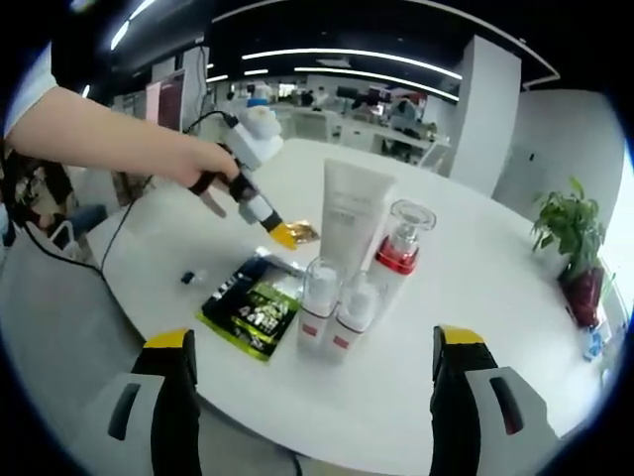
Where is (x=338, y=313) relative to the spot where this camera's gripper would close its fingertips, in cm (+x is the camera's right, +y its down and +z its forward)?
(0.9, 0.6, 3.6)

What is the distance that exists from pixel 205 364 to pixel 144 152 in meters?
0.24

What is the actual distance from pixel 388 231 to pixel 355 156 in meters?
0.88

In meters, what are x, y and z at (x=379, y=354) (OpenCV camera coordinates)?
(0.081, 0.140, 0.218)

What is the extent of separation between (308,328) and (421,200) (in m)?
0.59

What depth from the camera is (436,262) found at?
367mm

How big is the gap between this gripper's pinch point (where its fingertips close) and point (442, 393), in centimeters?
8.5

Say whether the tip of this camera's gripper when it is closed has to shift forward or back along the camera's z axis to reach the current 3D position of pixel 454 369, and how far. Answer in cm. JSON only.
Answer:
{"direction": "back", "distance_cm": 7.2}

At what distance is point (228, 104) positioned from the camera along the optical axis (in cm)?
273.0

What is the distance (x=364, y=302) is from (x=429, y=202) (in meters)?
0.60

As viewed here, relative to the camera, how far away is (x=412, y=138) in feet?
7.93

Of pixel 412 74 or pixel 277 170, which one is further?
pixel 412 74

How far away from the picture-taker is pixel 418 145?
2035 mm

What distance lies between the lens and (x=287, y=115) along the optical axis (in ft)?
7.48

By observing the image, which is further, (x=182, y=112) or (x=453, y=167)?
(x=453, y=167)

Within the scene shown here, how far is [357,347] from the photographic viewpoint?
0.23 metres

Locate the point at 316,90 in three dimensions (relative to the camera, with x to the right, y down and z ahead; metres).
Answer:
(0.073, -3.231, 3.755)

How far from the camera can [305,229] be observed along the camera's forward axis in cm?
40.9

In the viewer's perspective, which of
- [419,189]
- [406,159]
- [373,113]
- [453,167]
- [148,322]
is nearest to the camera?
[148,322]

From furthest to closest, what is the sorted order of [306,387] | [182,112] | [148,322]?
[182,112] → [148,322] → [306,387]

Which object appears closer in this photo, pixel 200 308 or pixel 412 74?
pixel 200 308

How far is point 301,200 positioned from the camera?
50.9 centimetres

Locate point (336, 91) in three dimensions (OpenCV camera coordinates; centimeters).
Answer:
(49.4, -314.9, 367.6)

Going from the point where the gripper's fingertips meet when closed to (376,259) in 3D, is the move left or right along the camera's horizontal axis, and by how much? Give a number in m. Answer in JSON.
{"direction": "right", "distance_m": 0.044}

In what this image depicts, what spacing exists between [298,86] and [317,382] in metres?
5.04

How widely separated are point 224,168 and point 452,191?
89.9 centimetres

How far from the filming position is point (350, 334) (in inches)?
6.46
